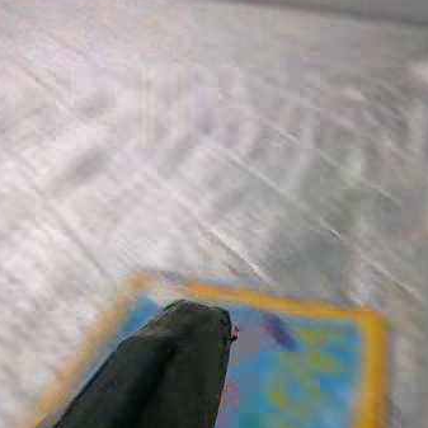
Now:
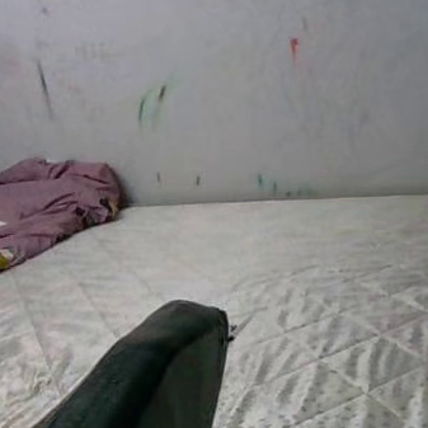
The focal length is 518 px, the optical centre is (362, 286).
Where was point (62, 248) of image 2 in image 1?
out of view
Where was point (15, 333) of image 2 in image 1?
out of view
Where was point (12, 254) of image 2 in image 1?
out of view
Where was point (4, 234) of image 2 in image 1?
out of view
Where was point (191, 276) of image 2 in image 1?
[114, 40]
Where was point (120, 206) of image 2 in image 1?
out of view
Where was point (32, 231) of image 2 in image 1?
out of view
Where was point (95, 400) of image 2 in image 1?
on the gripper
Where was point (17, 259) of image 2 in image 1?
out of view
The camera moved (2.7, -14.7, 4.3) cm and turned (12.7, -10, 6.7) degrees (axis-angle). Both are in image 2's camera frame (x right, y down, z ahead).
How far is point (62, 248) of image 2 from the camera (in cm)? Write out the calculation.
In image 1: out of view, so can't triangulate
Estimated depth ≈ 119.8 cm
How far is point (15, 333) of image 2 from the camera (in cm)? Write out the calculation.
In image 1: out of view, so can't triangulate
Estimated depth ≈ 81.4 cm
